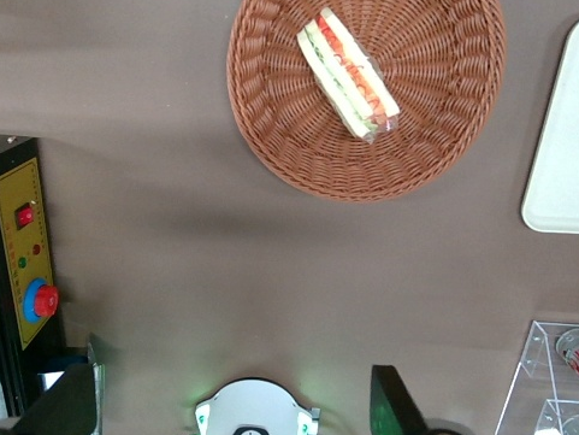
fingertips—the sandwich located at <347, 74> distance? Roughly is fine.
Roughly 37 cm.

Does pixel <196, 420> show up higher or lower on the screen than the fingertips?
Lower.

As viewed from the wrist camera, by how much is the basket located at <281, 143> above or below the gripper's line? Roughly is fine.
8 cm up.

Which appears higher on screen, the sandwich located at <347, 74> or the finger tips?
The sandwich located at <347, 74>.

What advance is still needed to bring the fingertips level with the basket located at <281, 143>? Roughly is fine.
Roughly 42 cm.

